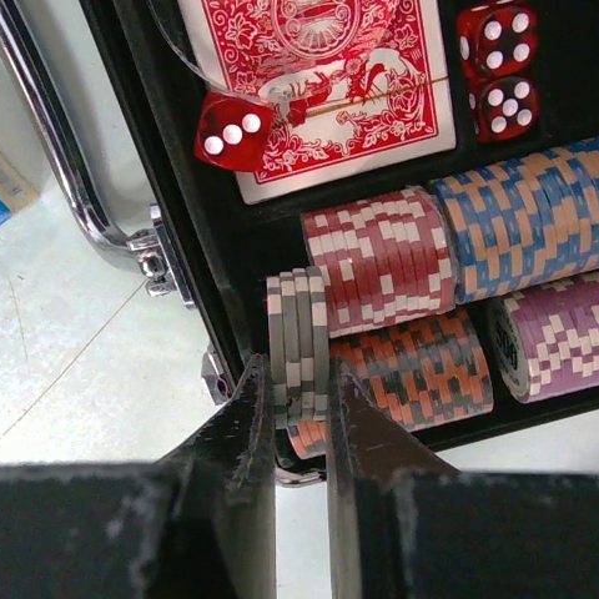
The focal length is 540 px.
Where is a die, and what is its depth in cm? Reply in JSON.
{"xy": [236, 119], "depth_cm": 13.3}
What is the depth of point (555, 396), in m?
0.191
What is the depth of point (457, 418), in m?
0.179
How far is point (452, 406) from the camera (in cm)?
17.3
